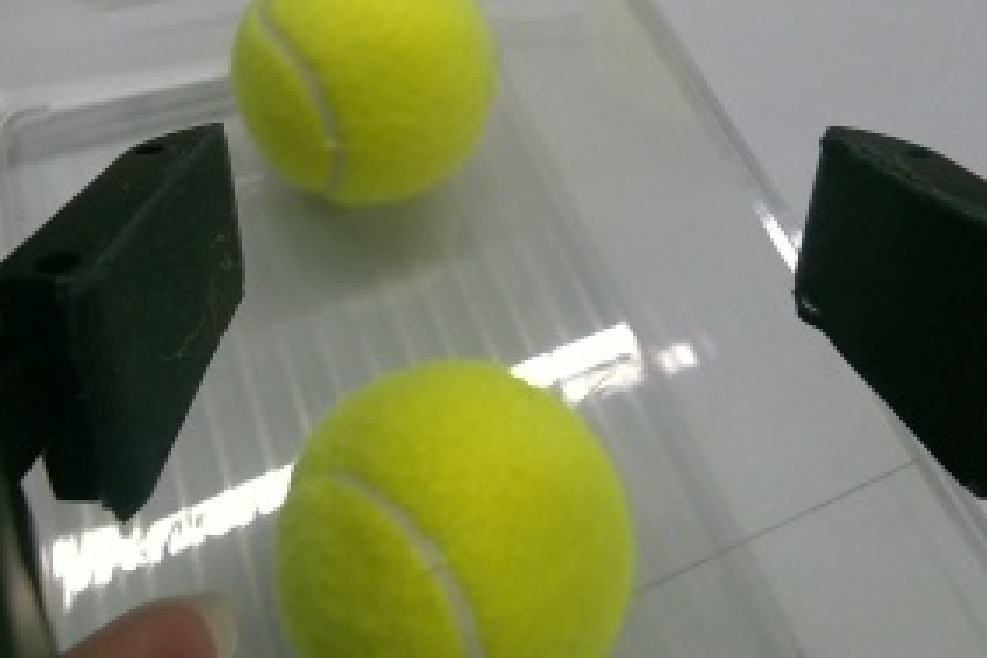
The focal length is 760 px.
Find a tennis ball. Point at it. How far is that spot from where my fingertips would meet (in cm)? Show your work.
Where the fingertips would meet: pixel (505, 205), depth ~ 10.8 cm
Tennis ball: pixel (453, 540), depth ~ 11.7 cm
Forward = object depth - fingertip depth = 11.7 - 10.8 = 0.9 cm
Right of the fingertips ~ -0.8 cm
Down from the fingertips ~ 5.1 cm
Total distance = sqrt(forward**2 + right**2 + down**2) = sqrt(0.9**2 + (-0.8)**2 + 5.1**2) = 5.2 cm
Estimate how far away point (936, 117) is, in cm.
27.1
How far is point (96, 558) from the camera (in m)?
0.168
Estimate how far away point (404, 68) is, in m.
0.169
